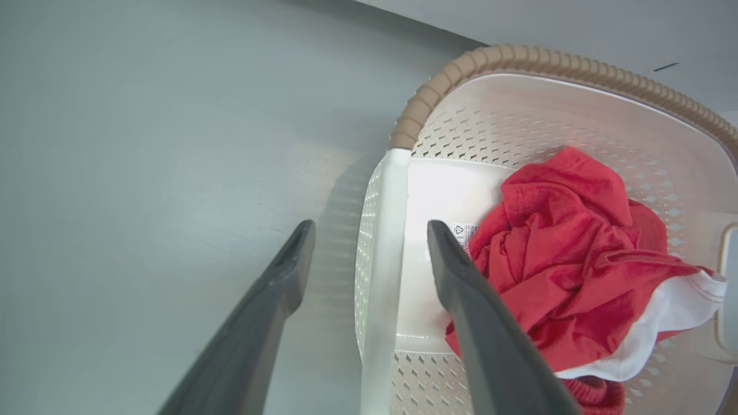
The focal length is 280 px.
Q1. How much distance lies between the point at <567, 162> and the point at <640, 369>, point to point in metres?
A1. Roughly 0.152 metres in a straight line.

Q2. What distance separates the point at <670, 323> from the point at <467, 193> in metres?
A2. Approximately 0.168 metres.

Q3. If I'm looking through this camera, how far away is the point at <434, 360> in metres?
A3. The point at <434, 360> sits about 0.220 metres away.

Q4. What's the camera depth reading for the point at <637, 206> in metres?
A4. About 0.225 metres.

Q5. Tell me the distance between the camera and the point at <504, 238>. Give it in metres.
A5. The point at <504, 238> sits about 0.236 metres away.

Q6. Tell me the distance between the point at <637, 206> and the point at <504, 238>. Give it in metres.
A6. They're about 0.113 metres apart.

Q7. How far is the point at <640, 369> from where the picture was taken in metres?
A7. Its depth is about 0.178 metres.

